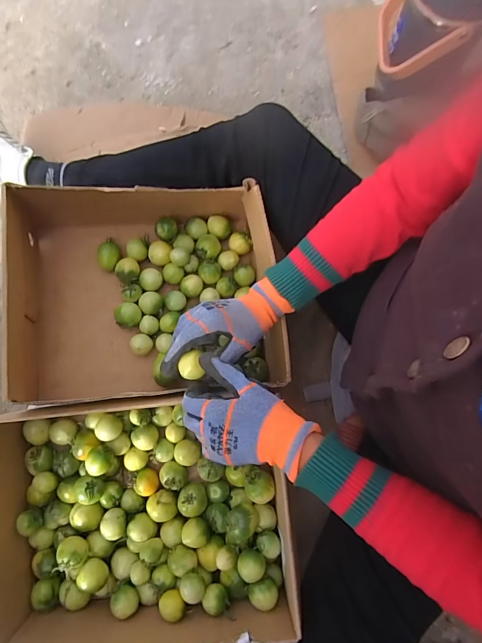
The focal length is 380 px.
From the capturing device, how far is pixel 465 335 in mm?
238

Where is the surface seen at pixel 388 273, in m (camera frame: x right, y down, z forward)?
(0.162, -0.052, 0.428)

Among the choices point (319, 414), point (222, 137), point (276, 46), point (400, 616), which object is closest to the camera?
point (400, 616)

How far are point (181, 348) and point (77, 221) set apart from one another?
0.930ft

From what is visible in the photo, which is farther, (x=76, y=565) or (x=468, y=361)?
(x=76, y=565)

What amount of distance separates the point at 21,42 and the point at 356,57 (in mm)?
691

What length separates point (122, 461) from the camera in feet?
1.650

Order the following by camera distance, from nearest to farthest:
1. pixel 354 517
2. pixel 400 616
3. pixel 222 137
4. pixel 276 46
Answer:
1. pixel 354 517
2. pixel 400 616
3. pixel 222 137
4. pixel 276 46

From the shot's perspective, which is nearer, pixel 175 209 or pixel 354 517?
pixel 354 517

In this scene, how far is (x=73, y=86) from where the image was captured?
2.474ft

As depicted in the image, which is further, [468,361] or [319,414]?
[319,414]

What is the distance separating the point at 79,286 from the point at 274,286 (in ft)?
0.971

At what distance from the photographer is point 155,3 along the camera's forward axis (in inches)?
31.97

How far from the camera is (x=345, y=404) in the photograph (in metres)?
0.587

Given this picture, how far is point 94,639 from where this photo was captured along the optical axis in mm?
416

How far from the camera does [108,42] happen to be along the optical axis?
764 millimetres

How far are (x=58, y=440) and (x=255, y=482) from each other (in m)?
0.269

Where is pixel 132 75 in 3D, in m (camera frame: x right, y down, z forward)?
(-0.222, -0.500, 0.772)

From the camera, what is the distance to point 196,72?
0.774m

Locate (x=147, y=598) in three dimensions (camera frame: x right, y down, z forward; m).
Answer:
(-0.121, 0.358, 0.468)

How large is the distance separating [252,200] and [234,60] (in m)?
0.456

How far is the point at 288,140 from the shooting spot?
509 mm

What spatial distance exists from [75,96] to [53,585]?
862 millimetres
